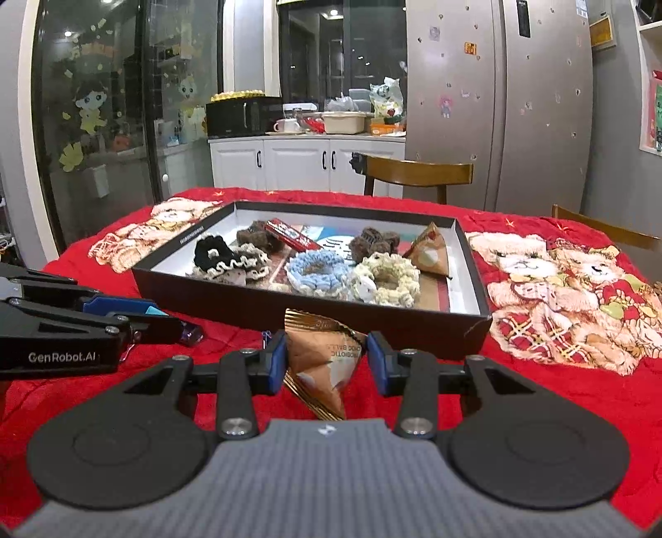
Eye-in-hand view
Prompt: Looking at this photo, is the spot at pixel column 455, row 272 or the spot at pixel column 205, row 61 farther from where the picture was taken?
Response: the spot at pixel column 205, row 61

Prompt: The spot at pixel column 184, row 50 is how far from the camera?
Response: 1.63 m

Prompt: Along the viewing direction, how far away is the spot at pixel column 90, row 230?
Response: 1.34 m

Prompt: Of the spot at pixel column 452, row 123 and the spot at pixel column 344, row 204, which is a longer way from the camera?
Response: the spot at pixel column 452, row 123

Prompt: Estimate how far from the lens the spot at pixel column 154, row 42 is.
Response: 1.36 m

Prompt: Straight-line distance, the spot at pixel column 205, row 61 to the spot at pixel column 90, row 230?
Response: 1.51 m

